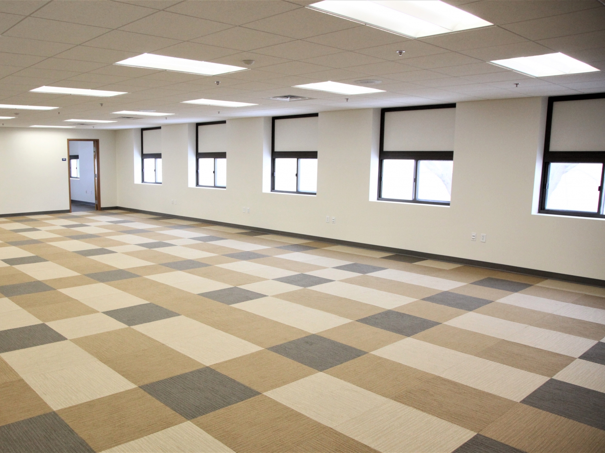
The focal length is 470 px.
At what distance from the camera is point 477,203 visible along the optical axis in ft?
26.6

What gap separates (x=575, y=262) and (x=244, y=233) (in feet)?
23.9

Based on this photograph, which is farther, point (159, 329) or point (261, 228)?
point (261, 228)

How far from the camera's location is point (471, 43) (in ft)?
14.0

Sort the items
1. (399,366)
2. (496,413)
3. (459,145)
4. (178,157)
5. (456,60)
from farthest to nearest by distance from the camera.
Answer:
(178,157)
(459,145)
(456,60)
(399,366)
(496,413)

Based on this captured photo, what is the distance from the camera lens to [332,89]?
7.43 m

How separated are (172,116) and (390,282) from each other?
759cm

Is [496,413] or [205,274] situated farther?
[205,274]

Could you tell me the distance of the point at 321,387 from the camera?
3725mm

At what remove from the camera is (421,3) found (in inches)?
146

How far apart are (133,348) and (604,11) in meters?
4.74

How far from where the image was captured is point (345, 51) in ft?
15.3

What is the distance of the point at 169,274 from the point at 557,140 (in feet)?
21.1

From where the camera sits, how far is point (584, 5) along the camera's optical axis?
10.6ft

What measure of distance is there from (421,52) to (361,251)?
5.35 meters

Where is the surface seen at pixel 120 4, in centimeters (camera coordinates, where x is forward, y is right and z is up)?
(339, -131, 160)

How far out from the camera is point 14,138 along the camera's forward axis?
14.7m

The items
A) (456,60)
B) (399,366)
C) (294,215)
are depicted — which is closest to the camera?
(399,366)

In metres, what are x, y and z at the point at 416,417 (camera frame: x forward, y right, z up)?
(3.31, 0.81, -1.35)

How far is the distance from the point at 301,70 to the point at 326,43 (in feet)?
4.09

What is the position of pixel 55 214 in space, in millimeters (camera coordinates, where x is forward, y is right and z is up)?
(15422, -8100, 408)

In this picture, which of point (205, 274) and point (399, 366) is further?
point (205, 274)

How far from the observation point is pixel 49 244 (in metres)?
9.88
